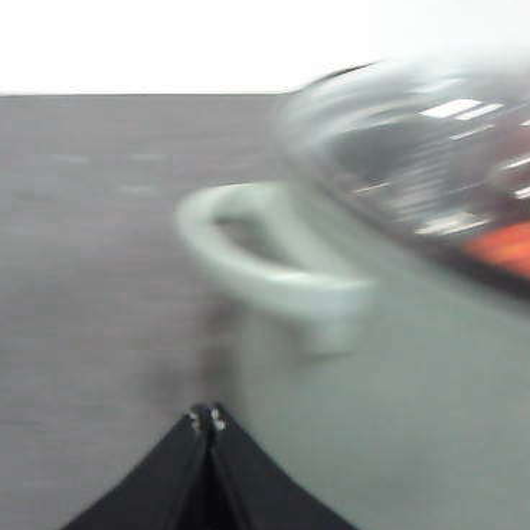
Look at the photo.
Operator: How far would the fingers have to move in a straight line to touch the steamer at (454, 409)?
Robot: About 8.0 cm straight-line.
